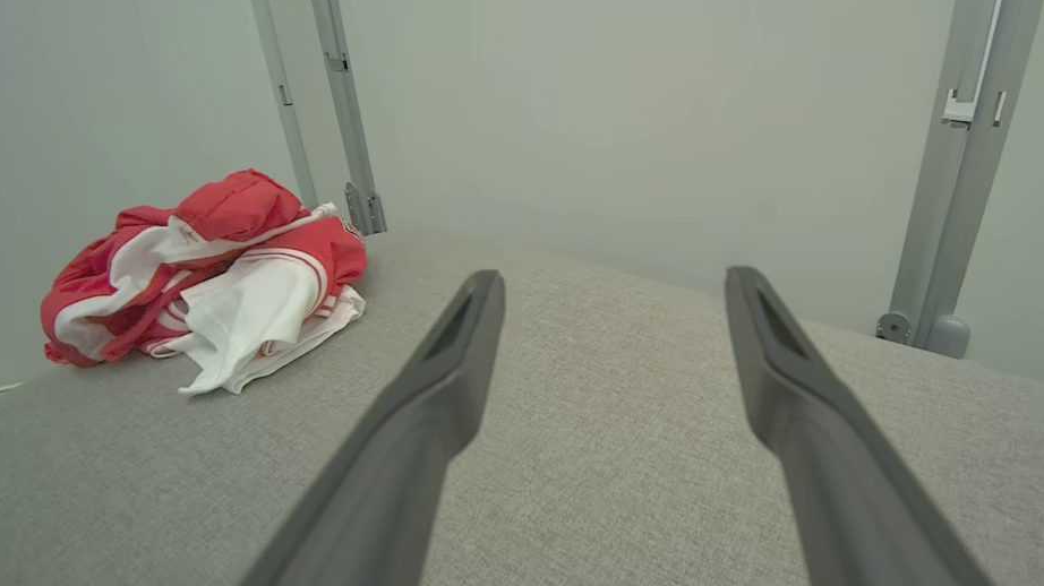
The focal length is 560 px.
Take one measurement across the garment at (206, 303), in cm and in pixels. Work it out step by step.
Actual size ~ 13.0 cm
Edge pixels: (174, 209), (237, 392)
Apparent size = sqrt((237 - 174)**2 + (392 - 209)**2) = 194 px
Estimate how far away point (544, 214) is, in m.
0.920
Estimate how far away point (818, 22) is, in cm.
59.9
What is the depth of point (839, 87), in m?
0.611
